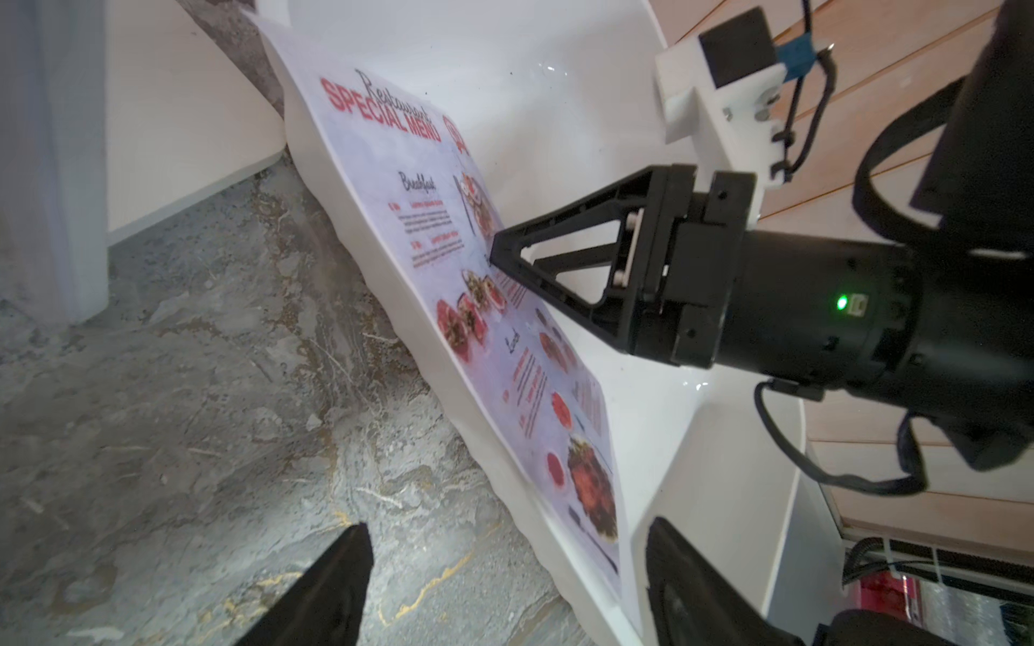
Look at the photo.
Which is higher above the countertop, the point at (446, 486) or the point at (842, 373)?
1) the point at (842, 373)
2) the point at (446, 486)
1
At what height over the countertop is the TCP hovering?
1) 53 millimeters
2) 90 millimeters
2
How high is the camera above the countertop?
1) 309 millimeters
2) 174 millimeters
2
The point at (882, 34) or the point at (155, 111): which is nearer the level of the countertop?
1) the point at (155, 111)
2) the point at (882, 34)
1
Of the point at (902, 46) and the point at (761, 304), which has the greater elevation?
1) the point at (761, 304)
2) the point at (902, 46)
2
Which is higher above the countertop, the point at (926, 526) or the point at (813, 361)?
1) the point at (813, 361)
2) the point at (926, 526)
1
